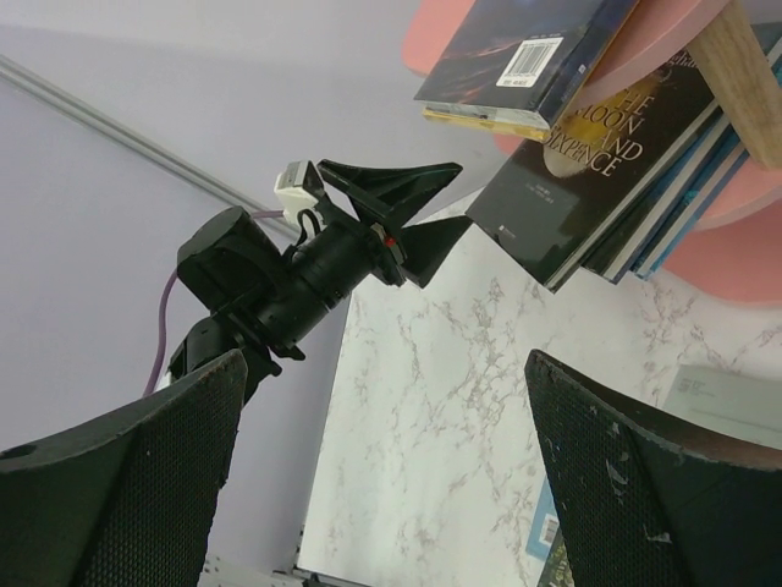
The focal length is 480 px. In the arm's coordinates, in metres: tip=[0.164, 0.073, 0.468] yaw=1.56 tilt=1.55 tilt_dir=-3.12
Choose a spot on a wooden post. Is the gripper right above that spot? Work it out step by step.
Wooden post: at (726, 51)
Going straight down, the gripper lands: right of the image
Gap right in the image ~ 0.132 m (measured in the arm's xy plane; from this camera angle, the point appears left of the landing spot)
Gap up in the image ~ 0.202 m
Image right, in the arm's axes = (cos(yaw), sin(yaw)) = (cos(1.56), sin(1.56)) = (0.011, 1.000)
Image up, in the arm's axes = (-sin(yaw), cos(yaw)) = (-1.000, 0.011)
Move = gap right * image right + gap up * image up = 0.132 * (0.011, 1.000) + 0.202 * (-1.000, 0.011) = (-0.201, 0.134) m
Target = tip + move = (0.164, 0.073) + (-0.201, 0.134) = (-0.037, 0.207) m
Length of the move = sqrt((-0.201)**2 + 0.134**2) = 0.242 m
Lined up (within 0.02 m)? 0.242 >= 0.02, so no
